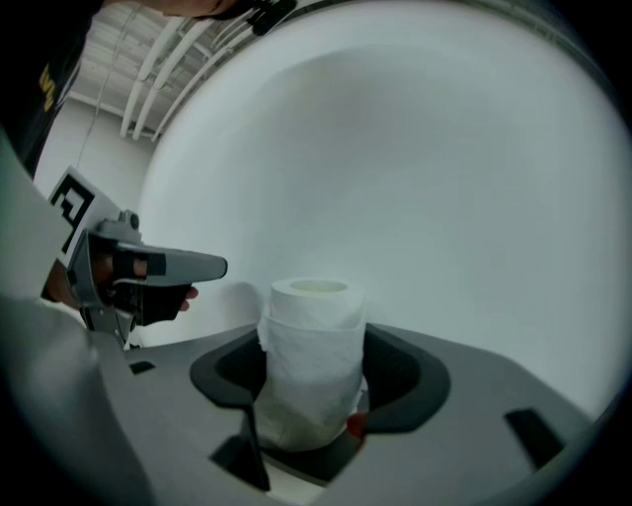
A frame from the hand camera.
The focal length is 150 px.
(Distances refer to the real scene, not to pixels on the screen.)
Straight-line distance, the spot at pixel [338, 181] to the spot at pixel [333, 177]: 7 mm.
Of the spot at pixel [197, 232] and the spot at pixel [323, 226], the one nearer the lens is the spot at pixel [323, 226].
The camera is separated from the spot at pixel [422, 311] by 104 mm.
From the viewpoint of this photo, the spot at pixel [217, 162] is 229 mm away.
The spot at pixel [446, 168] appears at a camera distance of 99 mm.
The vector from the spot at pixel [422, 311] to the spot at pixel [197, 232] has a length of 353 mm.
The spot at pixel [333, 177] is at a depth of 140 mm.
The Euclidean distance from the spot at pixel [323, 226] to the spot at pixel [446, 168] measures 130 mm.
